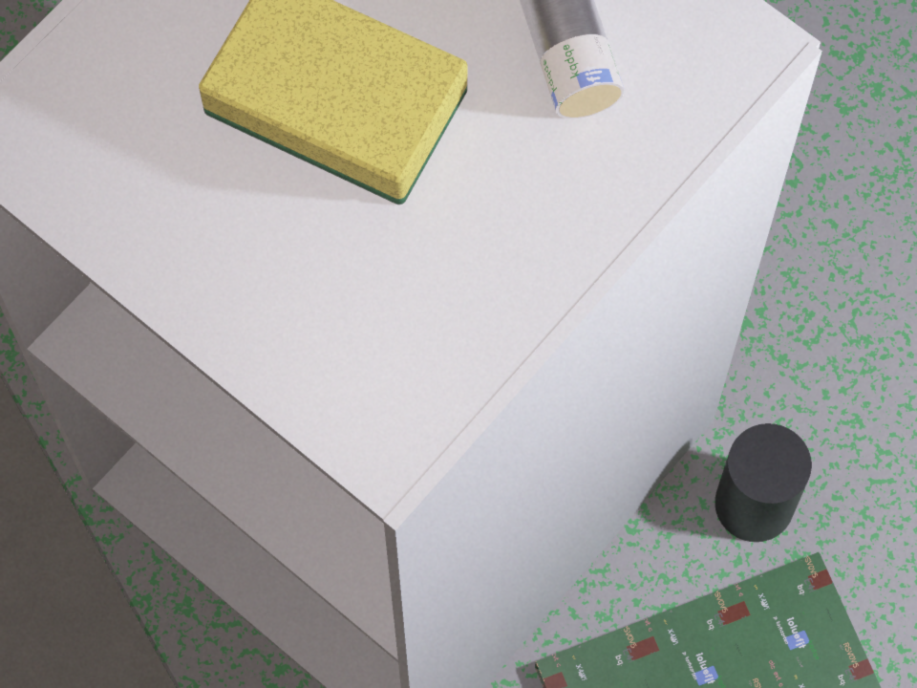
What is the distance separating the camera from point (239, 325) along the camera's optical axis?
1140mm

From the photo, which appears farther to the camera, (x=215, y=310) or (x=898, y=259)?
(x=898, y=259)

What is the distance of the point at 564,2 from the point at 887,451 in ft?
2.053

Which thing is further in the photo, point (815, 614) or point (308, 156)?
point (815, 614)

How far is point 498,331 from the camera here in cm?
113.9

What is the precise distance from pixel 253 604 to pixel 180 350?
1.766 ft

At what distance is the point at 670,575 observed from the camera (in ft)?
5.452

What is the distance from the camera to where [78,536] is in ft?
8.167

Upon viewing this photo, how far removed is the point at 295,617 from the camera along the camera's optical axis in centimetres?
164.5

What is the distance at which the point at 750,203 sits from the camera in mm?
1291

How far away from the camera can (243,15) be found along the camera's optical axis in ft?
3.817

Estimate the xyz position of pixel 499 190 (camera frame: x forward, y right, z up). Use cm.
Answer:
(116.3, 1.9, 7.1)

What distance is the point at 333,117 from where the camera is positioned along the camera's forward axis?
114.5 cm

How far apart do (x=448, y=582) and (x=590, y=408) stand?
0.378 ft

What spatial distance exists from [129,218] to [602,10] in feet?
0.799

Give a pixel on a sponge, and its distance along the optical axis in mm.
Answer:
[336, 91], 1150 mm

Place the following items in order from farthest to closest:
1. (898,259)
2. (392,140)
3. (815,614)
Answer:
(898,259) > (815,614) > (392,140)

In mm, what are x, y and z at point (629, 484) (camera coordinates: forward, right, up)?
(1576, 106, -88)
